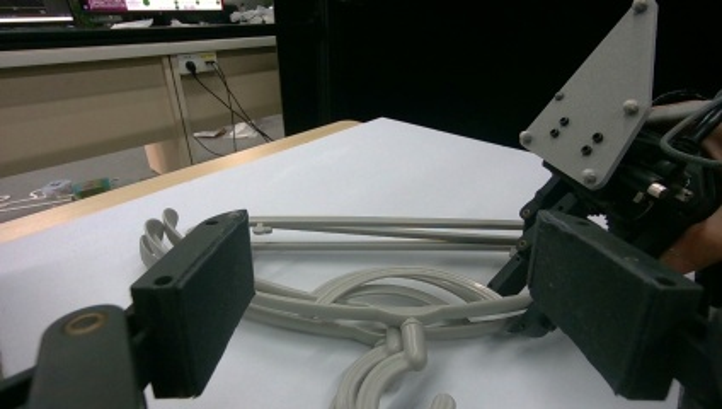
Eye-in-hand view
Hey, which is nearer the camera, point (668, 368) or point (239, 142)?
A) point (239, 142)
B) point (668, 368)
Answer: B)
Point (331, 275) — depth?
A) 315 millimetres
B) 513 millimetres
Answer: A)
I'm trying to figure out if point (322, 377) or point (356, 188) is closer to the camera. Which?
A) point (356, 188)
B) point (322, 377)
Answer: B)
